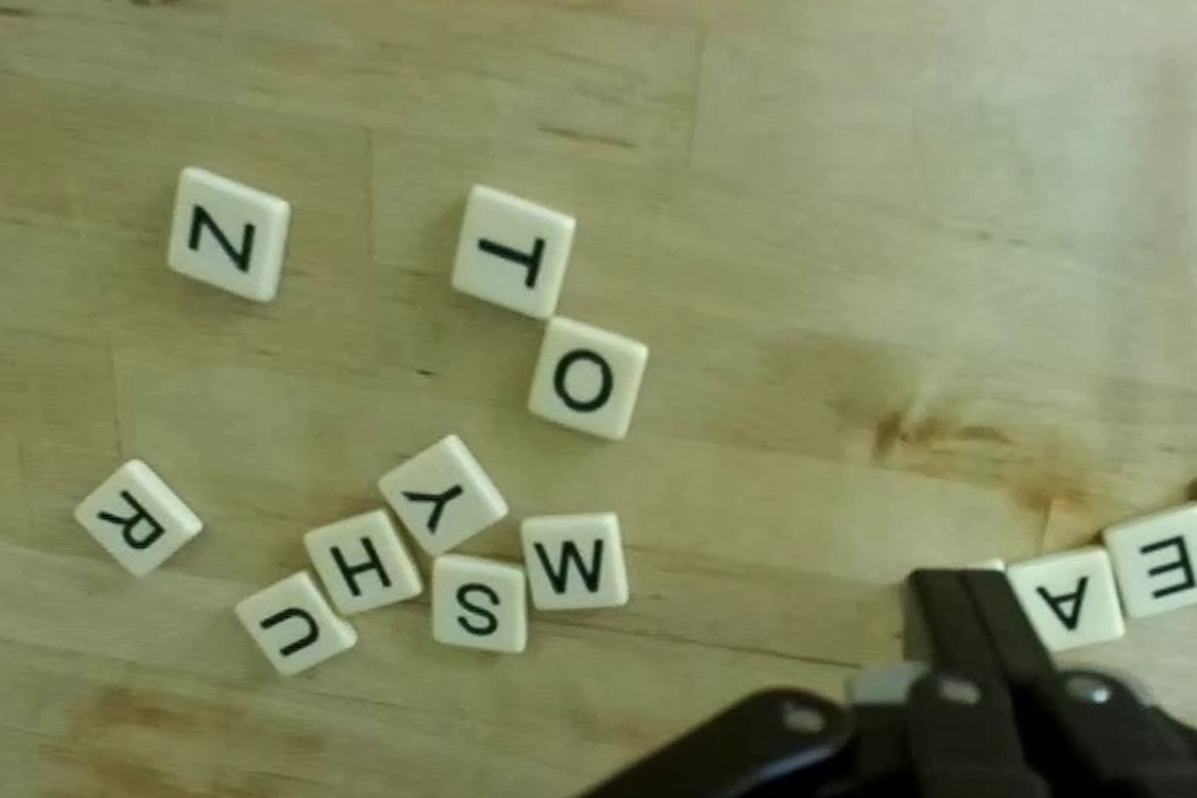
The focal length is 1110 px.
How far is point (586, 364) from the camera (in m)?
0.201
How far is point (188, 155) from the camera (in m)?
0.198
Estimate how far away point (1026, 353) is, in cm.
19.7
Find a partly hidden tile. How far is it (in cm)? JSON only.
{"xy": [289, 617], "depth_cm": 22.7}
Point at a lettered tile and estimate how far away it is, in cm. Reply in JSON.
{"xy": [133, 515], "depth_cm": 22.2}
